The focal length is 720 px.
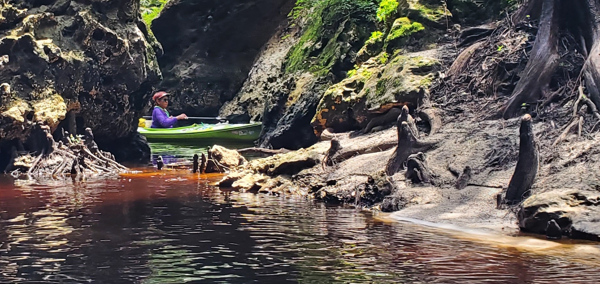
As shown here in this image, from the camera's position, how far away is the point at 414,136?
1068 centimetres

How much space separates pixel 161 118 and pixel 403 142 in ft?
26.5

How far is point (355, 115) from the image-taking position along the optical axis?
13675 millimetres

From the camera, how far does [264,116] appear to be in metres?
18.8

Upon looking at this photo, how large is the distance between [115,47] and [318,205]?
7.16 metres

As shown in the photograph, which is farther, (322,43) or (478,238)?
(322,43)

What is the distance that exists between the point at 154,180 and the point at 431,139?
16.9 feet

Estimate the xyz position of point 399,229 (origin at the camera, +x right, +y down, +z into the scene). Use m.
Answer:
(1.15, 1.02, 8.57)

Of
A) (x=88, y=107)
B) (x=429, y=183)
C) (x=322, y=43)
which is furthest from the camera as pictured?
(x=322, y=43)

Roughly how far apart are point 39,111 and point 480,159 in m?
8.47

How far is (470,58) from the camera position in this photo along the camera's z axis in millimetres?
12459

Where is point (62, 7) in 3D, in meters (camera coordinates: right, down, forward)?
(-5.04, -2.85, 15.06)

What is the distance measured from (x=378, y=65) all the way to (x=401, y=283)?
8468 mm

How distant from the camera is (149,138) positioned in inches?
826

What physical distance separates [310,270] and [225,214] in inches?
123

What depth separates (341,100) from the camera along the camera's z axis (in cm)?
1420

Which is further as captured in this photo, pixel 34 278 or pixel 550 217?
pixel 550 217

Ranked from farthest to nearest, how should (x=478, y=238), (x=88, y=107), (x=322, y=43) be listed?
(x=322, y=43)
(x=88, y=107)
(x=478, y=238)

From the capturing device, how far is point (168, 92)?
23.9 metres

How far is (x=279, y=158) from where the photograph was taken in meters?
12.8

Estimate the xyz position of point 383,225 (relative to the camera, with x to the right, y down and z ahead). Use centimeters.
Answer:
(100, 100, 883)

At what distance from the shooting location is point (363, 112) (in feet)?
43.8

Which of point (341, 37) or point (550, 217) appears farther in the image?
point (341, 37)
